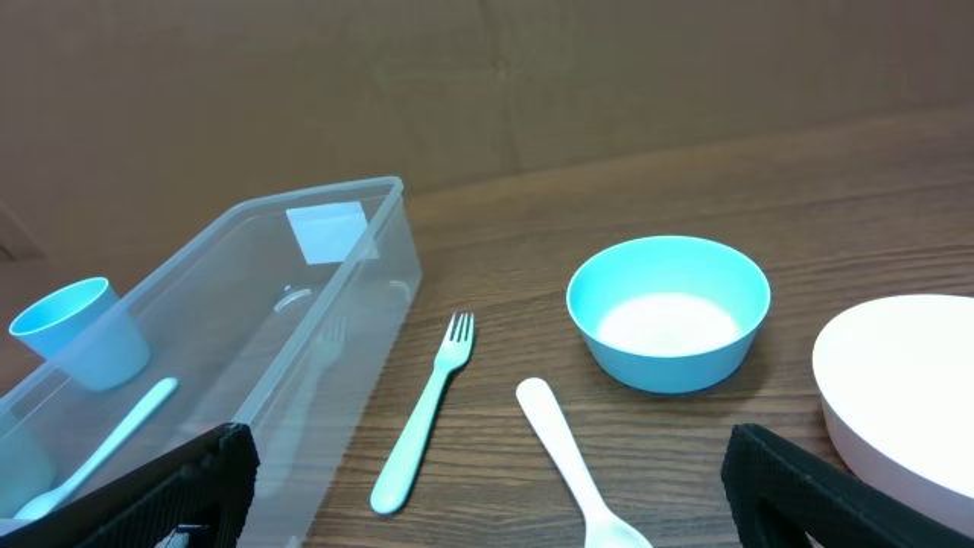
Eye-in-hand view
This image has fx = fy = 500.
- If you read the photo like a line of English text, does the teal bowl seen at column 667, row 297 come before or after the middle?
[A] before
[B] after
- [B]
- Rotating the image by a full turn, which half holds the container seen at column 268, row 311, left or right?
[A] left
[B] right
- [A]
